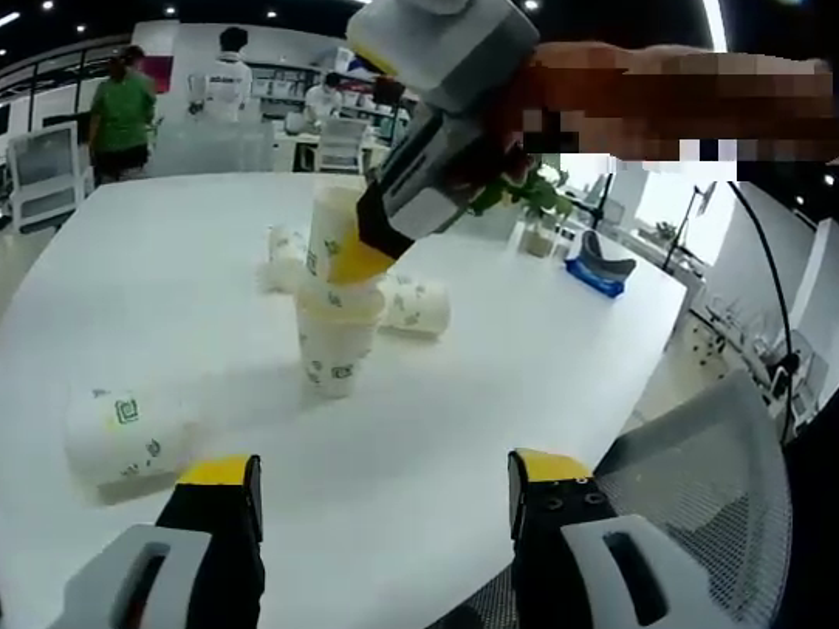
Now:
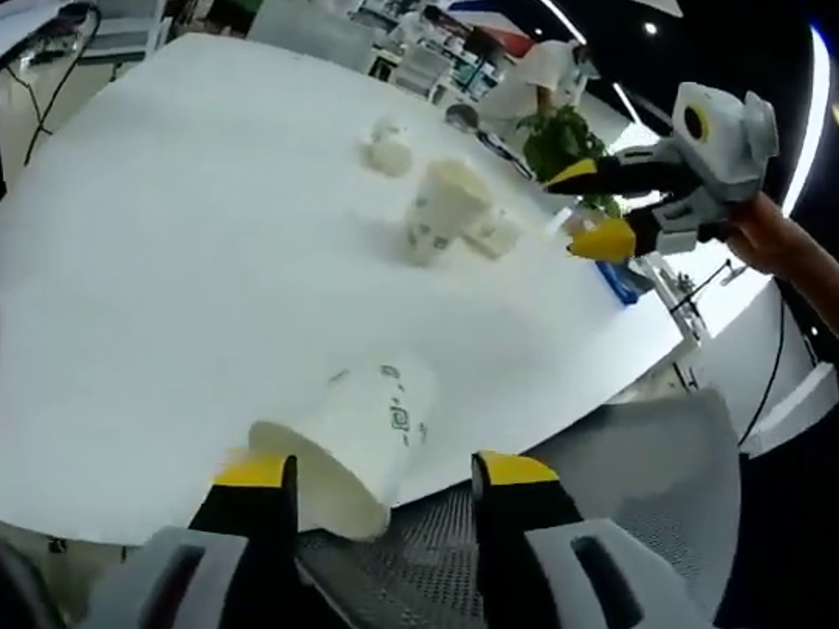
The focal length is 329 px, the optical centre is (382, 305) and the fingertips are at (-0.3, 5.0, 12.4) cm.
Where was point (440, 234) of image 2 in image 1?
[335, 365]
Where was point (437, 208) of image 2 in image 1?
[316, 341]
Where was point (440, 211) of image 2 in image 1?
[320, 344]
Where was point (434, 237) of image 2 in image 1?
[330, 370]
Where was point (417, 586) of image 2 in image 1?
out of view
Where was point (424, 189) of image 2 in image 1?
[300, 321]
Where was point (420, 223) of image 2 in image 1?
[311, 360]
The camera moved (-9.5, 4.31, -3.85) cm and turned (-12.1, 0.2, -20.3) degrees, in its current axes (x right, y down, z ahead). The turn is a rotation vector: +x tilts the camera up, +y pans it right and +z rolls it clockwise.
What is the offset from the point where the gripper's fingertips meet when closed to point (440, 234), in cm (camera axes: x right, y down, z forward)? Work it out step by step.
Match in image 1: (335, 365)
Lens distortion: small
Without the rotation = (335, 365) rotated by (12.1, -0.2, 20.3) degrees = (329, 276)
Disparity in x = 329 - 440 = -111 px
Pixels from centre = 329 - 382 = -53 px
Depth = (focal length * move right - pixels from centre * move ahead) / disparity = (329 * (-9.5) - (-53) * (-3.85)) / (-111) = (-3125.5 - 204.05) / (-111) = -3329.55 / (-111) = 30.0 cm
Right of the camera: about 5.5 cm
Down from the camera: about -6.7 cm
From the fingertips = (right, down, depth) - fingertips = (5.5, -6.7, 30.0) - (-0.3, 5.0, 12.4) = (5.8, -11.7, 17.6) cm
Is that point where the fingertips would close? no
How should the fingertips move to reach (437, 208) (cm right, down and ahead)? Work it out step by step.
Match in image 1: (316, 341)
Lens distortion: small
Without the rotation = (316, 341) rotated by (12.1, -0.2, 20.3) degrees = (318, 247)
Disparity in x = 318 - 437 = -119 px
Pixels from centre = 318 - 382 = -64 px
Depth = (focal length * move right - pixels from centre * move ahead) / disparity = (329 * (-9.5) - (-64) * (-3.85)) / (-119) = (-3125.5 - 246.4) / (-119) = -3371.9 / (-119) = 28.3 cm
Right of the camera: about 5.0 cm
Down from the camera: about -8.8 cm
From the fingertips = (right, down, depth) - fingertips = (5.0, -8.8, 28.3) - (-0.3, 5.0, 12.4) = (5.3, -13.8, 15.9) cm
Is that point where the fingertips would close? no
